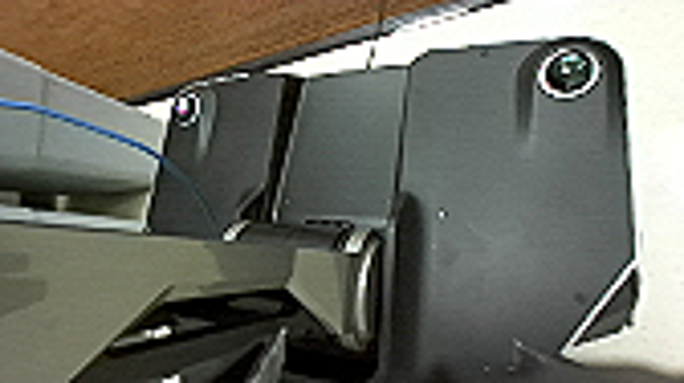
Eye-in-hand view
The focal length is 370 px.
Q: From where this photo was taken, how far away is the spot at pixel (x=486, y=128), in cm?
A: 41.7
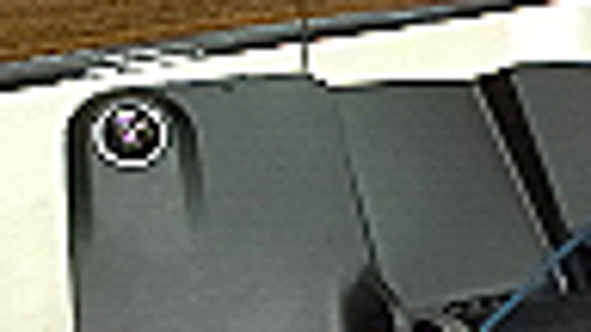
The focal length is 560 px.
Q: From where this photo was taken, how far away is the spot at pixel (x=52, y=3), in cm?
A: 79.1
